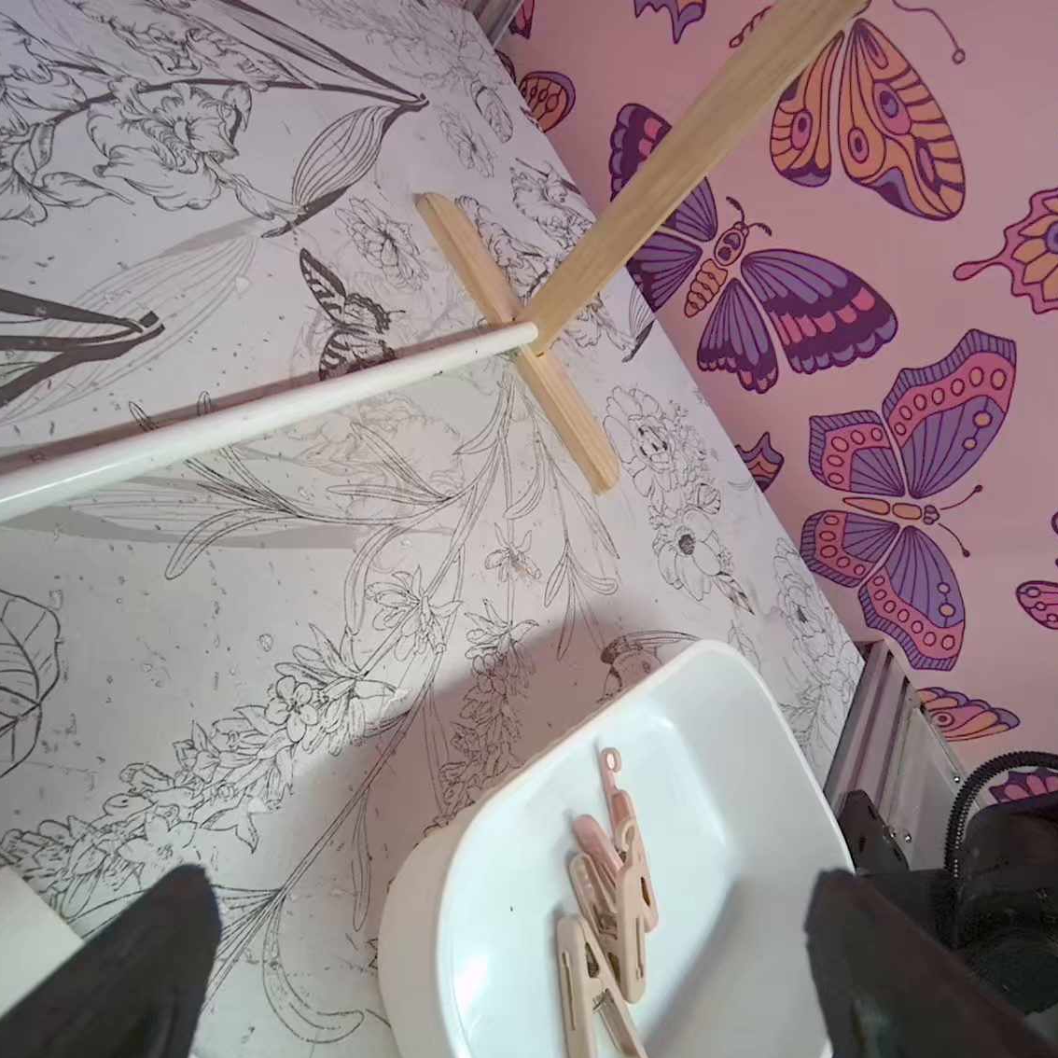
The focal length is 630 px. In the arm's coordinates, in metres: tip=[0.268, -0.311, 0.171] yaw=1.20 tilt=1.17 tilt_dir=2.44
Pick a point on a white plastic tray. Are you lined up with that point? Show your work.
White plastic tray: at (736, 822)
Where the gripper would land, going straight down: (211, 950)
Offset right in the picture: about 0.272 m
Offset up in the picture: about 0.066 m
Picture right, in the arm's axes = (cos(yaw), sin(yaw)) = (cos(1.20), sin(1.20)) = (0.362, 0.932)
Picture up, in the arm's axes = (-sin(yaw), cos(yaw)) = (-0.932, 0.362)
Move = offset right * picture right + offset up * picture up = 0.272 * (0.362, 0.932) + 0.066 * (-0.932, 0.362) = (0.037, 0.277) m
New position = tip + move = (0.268, -0.311) + (0.037, 0.277) = (0.305, -0.034) m
Distance to move = sqrt(0.037^2 + 0.277^2) = 0.279 m
Lined up (within 0.02 m)? 0.279 >= 0.02, so no
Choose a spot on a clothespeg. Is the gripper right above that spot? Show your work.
Clothespeg: at (587, 981)
Where the gripper would land, going straight down: (211, 950)
Offset right in the picture: about 0.149 m
Offset up in the picture: about -0.008 m
Picture right, in the arm's axes = (cos(yaw), sin(yaw)) = (cos(1.20), sin(1.20)) = (0.362, 0.932)
Picture up, in the arm's axes = (-sin(yaw), cos(yaw)) = (-0.932, 0.362)
Move = offset right * picture right + offset up * picture up = 0.149 * (0.362, 0.932) + (-0.008) * (-0.932, 0.362) = (0.061, 0.136) m
New position = tip + move = (0.268, -0.311) + (0.061, 0.136) = (0.329, -0.175) m
Distance to move = sqrt(0.061^2 + 0.136^2) = 0.149 m
Lined up (within 0.02 m)? 0.149 >= 0.02, so no
